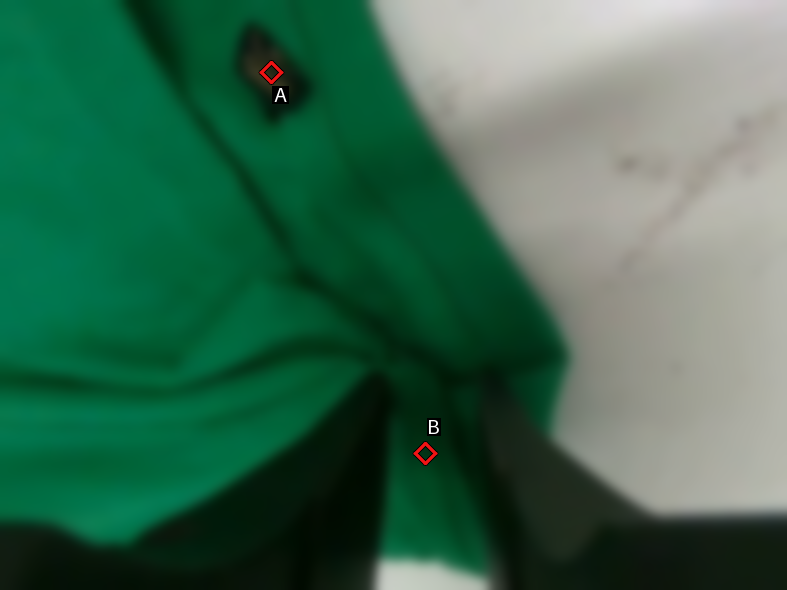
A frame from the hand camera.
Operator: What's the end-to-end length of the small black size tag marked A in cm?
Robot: 1.8 centimeters
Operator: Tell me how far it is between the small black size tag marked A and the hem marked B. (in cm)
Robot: 8.7 centimeters
